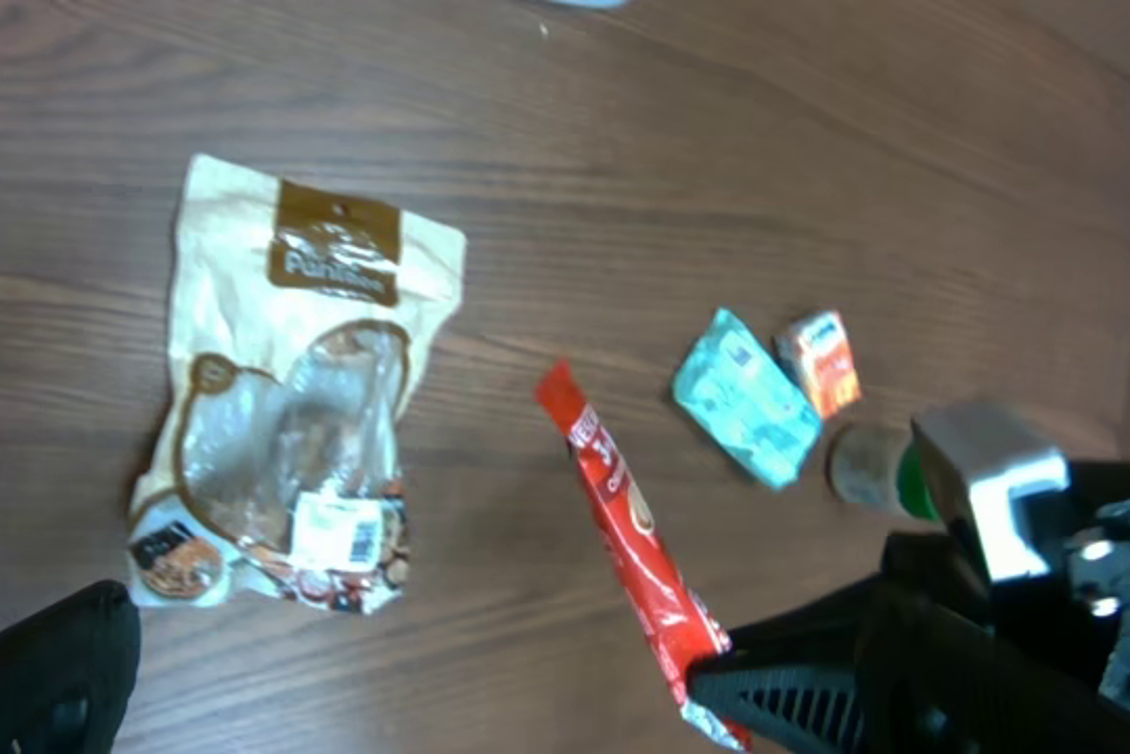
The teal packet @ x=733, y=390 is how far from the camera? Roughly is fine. 488 mm.
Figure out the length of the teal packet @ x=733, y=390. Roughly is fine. 119 mm.
